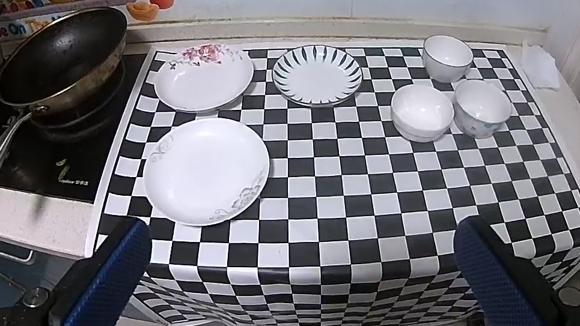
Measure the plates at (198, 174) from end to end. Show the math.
Real size ≈ 21.2 cm
Edges: (145, 192), (268, 151)
Apparent size = √((268 - 145)² + (192 - 151)²) = 130 px
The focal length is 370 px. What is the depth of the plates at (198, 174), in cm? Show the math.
Distance from the camera = focal length · real size / apparent size = 370 · 21.2 / 130 = 60.3 cm
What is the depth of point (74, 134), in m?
0.62
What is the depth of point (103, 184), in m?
0.56
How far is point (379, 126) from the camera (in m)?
0.66
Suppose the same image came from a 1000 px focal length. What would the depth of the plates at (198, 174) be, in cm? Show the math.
Distance from the camera = focal length · real size / apparent size = 1000 · 21.2 / 130 = 163.1 cm
